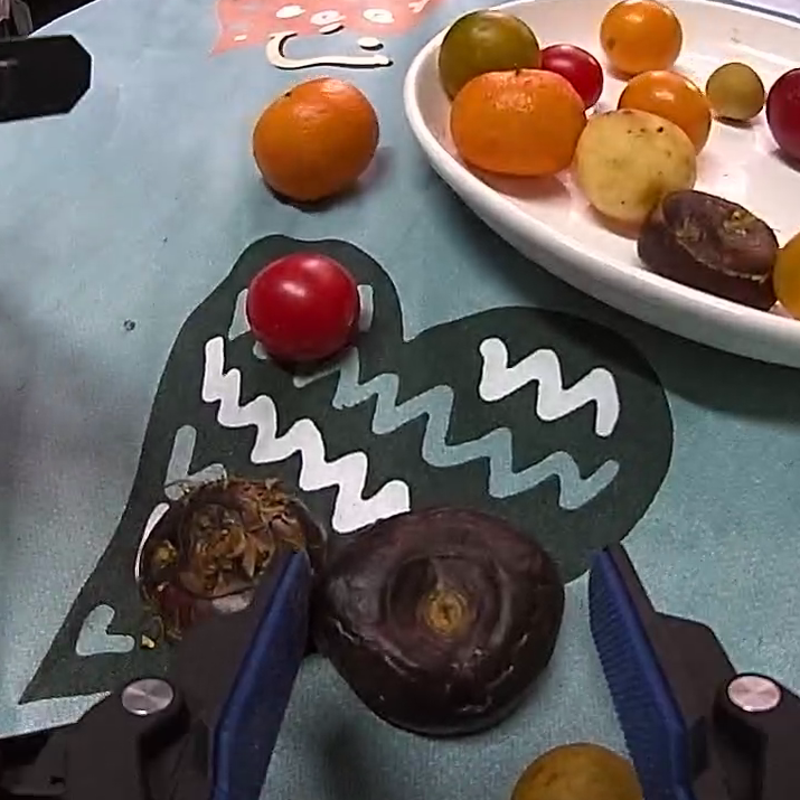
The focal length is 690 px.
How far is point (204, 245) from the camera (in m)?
0.22
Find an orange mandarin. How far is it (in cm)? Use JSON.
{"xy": [316, 138], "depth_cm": 21.6}
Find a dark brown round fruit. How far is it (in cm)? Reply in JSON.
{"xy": [439, 617], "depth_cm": 11.9}
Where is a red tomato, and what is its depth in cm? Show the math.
Position in the image: (302, 306)
Edge pixels: (250, 331), (358, 285)
Size in pixels = sqrt((358 - 250)^2 + (331 - 285)^2) = 117 px
Physical size: about 3.1 cm
Depth = focal length * physical size / size in pixels = 690 * 3.1 / 117 = 18.3 cm
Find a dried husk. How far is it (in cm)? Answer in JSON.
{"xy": [218, 544], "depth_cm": 12.7}
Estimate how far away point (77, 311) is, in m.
0.20
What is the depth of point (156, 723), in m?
0.07
